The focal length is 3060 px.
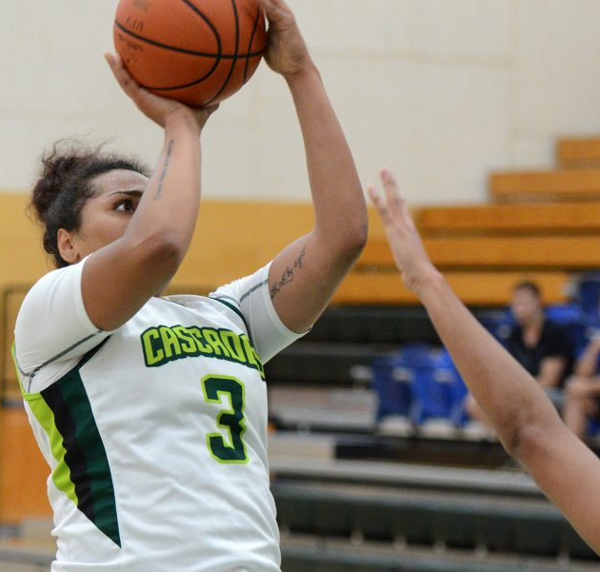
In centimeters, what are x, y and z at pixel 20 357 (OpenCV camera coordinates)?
(-40, 10, 438)

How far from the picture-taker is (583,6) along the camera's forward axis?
25.0 meters

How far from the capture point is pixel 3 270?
22503 mm

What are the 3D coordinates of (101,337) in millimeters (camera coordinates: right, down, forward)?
(-276, 72, 4270)

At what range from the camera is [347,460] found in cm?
1914

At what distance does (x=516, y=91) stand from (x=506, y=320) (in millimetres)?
4815

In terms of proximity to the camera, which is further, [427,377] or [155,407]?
[427,377]

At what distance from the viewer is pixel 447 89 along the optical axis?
79.8 ft

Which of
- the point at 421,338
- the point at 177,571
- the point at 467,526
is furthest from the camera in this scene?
the point at 421,338

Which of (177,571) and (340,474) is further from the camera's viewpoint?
(340,474)

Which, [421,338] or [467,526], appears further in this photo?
[421,338]

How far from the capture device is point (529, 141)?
2466 cm

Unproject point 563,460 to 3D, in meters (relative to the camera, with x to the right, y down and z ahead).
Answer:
(0.30, 0.20, 3.48)

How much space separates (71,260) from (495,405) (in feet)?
4.36

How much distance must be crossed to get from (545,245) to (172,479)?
714 inches

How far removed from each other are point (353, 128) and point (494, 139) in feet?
4.38

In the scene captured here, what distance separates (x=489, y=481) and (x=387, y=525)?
624mm

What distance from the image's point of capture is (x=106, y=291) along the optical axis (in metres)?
4.12

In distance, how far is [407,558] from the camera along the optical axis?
649 inches

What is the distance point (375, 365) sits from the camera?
1980 cm

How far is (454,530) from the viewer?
54.5 ft

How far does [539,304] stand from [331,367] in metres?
4.00

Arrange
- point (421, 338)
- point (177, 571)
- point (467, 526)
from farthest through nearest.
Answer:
point (421, 338)
point (467, 526)
point (177, 571)
